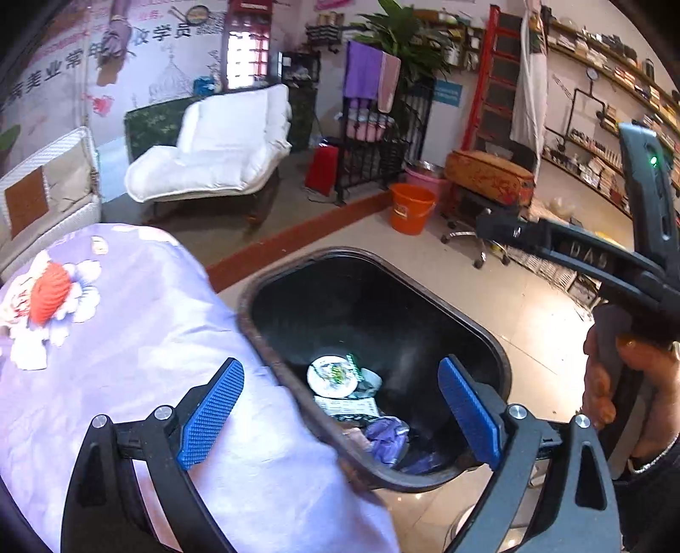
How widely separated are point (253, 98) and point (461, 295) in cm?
176.6

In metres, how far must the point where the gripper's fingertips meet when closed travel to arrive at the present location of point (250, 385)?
0.07

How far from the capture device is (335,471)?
15.0cm

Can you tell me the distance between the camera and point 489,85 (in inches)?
45.02

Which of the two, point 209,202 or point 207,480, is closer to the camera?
point 207,480

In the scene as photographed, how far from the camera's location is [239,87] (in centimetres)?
185.5

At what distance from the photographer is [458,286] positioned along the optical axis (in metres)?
1.27

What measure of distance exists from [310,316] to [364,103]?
4.304 ft

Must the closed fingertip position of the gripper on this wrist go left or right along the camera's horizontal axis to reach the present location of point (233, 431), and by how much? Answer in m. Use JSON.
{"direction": "left", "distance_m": 0.063}

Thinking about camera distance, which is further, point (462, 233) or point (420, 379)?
point (462, 233)

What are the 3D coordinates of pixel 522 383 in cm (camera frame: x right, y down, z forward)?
(75.1, 40.4, 83.9)

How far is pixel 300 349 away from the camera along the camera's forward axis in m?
0.42

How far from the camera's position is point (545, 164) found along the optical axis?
1232 millimetres

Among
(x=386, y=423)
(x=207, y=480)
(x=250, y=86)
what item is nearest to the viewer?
(x=207, y=480)

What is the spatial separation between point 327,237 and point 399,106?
48.22 inches

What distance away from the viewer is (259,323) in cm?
29.2

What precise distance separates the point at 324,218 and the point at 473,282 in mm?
896

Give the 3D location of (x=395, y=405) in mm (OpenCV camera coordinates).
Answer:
(99, 216, 434)

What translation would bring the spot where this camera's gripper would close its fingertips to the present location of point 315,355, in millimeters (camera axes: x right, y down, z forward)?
(-48, 91, 334)

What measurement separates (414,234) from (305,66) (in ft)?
7.18

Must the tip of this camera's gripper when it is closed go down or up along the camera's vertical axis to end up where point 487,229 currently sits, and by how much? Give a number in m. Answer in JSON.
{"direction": "up", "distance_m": 0.071}

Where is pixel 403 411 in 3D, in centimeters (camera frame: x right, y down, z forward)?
(11.1, 22.7, 42.7)

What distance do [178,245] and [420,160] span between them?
83.82 inches

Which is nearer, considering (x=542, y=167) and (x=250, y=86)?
(x=542, y=167)

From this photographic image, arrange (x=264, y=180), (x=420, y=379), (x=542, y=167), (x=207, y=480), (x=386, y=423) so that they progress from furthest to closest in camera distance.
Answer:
(x=542, y=167)
(x=264, y=180)
(x=386, y=423)
(x=420, y=379)
(x=207, y=480)

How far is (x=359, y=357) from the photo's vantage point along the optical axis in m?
0.47

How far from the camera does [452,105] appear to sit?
1533mm
